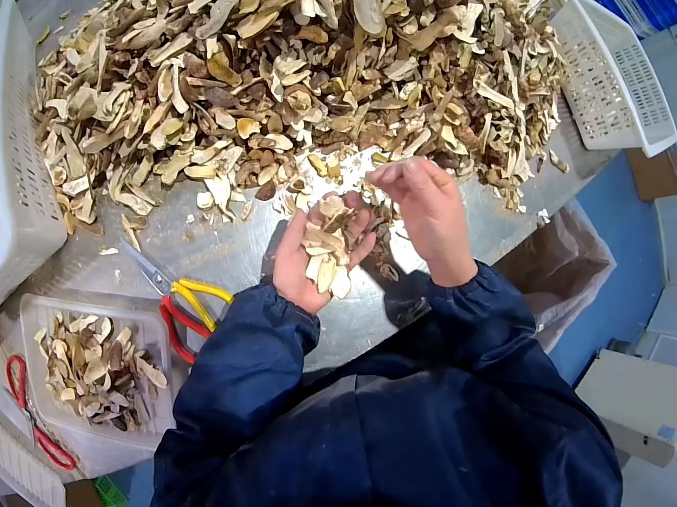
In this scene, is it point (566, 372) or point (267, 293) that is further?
point (566, 372)

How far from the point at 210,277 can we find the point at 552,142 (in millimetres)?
674

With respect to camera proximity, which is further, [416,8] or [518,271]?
[518,271]

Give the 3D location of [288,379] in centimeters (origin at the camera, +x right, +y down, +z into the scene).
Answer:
(-5.6, 14.3, 33.2)

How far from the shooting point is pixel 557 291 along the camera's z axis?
0.751 m

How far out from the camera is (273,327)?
0.302 meters

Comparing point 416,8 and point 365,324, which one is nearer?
point 416,8

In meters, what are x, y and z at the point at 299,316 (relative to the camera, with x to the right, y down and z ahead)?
(-0.040, 0.065, 0.317)

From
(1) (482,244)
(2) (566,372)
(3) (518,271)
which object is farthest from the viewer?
(2) (566,372)

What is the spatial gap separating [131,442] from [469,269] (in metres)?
0.515

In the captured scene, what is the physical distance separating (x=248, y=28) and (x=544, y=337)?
71.5 cm

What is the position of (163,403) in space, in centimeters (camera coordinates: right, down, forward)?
(-23.8, 20.5, 34.6)

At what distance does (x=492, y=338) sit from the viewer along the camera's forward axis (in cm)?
34.5

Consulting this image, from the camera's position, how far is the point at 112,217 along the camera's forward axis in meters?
0.335

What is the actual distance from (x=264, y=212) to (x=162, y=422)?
328 mm

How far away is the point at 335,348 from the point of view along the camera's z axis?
40.4 centimetres

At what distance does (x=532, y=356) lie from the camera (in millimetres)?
301

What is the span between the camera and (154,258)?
352 millimetres

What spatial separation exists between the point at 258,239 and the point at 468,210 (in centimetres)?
31.5

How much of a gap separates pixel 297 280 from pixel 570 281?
78.8 centimetres

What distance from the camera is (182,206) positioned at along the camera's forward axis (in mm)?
360

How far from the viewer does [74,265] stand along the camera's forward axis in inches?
12.67

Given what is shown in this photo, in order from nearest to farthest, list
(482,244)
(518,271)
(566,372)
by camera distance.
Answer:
(482,244) < (518,271) < (566,372)
